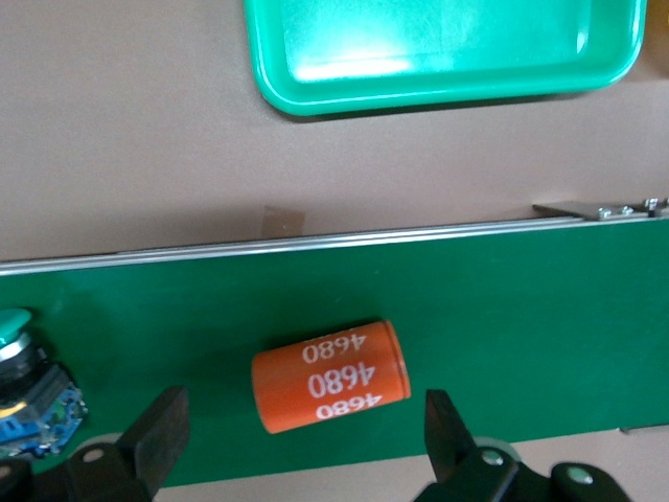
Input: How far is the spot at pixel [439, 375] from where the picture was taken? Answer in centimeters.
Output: 25.4 centimeters
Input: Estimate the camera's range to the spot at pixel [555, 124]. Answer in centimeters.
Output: 29.5 centimeters
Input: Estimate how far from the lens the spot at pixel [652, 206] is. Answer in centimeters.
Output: 25.5 centimeters
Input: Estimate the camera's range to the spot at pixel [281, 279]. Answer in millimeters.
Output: 231 millimeters
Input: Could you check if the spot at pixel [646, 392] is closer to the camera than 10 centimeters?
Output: no
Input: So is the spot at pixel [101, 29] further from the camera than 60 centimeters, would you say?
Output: no
